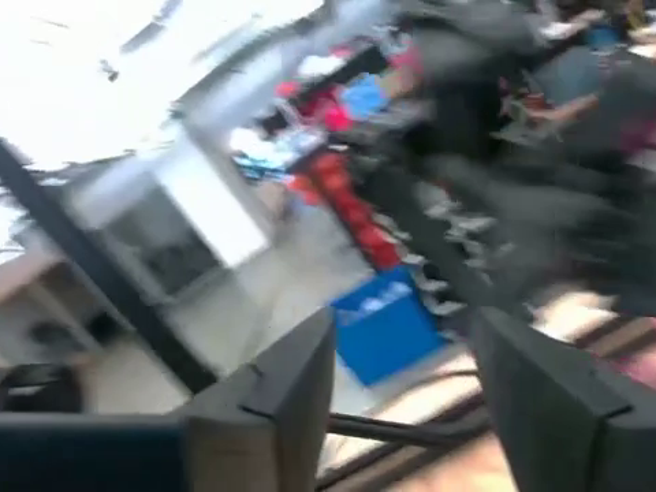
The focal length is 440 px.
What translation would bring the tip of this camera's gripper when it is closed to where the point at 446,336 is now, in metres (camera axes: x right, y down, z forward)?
(0.598, 0.454, 2.160)

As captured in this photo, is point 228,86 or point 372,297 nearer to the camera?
point 372,297

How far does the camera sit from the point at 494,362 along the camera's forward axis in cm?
8.9

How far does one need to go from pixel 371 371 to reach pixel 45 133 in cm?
362.3

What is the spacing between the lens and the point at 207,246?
5531 millimetres

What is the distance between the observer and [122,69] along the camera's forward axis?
14.158 feet

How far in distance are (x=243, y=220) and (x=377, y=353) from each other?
3.525 meters

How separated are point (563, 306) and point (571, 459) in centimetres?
73.7

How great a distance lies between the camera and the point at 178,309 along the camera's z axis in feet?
18.968

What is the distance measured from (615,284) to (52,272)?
579.0cm

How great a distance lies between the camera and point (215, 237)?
5529 mm

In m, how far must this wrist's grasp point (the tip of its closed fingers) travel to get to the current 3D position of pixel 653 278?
0.153

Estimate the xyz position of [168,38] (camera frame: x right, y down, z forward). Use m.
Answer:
(-1.542, -2.016, 4.447)

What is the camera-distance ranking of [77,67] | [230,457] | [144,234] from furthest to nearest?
[144,234], [77,67], [230,457]

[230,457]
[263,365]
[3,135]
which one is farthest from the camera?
[3,135]

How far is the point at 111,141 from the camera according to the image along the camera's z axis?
4670 millimetres

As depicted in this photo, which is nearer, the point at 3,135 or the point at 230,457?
the point at 230,457

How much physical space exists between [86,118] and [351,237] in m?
3.110

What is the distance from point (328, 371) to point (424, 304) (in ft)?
7.579

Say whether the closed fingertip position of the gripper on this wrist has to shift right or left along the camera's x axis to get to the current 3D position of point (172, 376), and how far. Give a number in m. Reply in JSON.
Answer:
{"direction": "left", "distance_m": 0.215}

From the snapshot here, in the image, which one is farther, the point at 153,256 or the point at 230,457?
the point at 153,256

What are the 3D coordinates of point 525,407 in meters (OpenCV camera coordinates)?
(0.035, 0.029, 0.076)

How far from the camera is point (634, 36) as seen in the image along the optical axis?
2.102m

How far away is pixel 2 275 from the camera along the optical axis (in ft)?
16.184

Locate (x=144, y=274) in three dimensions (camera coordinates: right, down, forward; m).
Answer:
(-2.214, 0.343, 5.544)

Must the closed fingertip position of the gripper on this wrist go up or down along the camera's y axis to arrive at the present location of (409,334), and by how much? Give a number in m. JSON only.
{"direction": "down", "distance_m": 0.441}

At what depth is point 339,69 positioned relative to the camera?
3.528 metres
